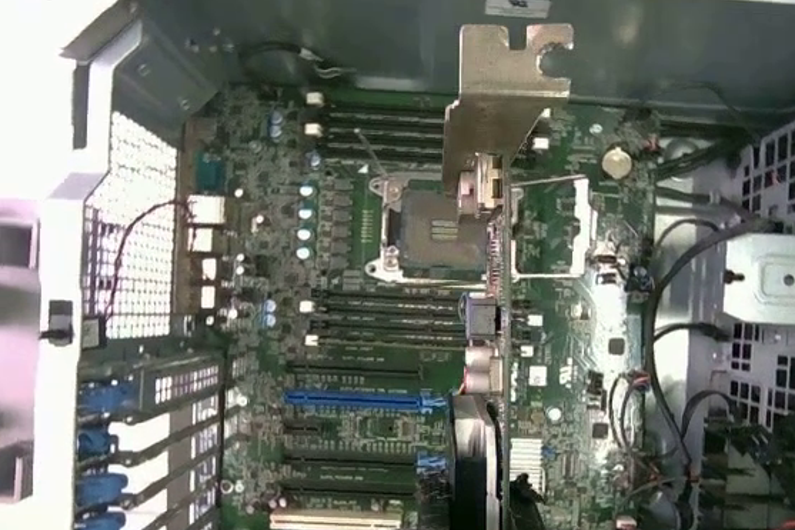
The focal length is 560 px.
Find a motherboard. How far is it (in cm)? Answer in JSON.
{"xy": [353, 262], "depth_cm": 37.6}
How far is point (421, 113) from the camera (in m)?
0.373
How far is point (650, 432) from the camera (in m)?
0.389
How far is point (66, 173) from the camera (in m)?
0.237
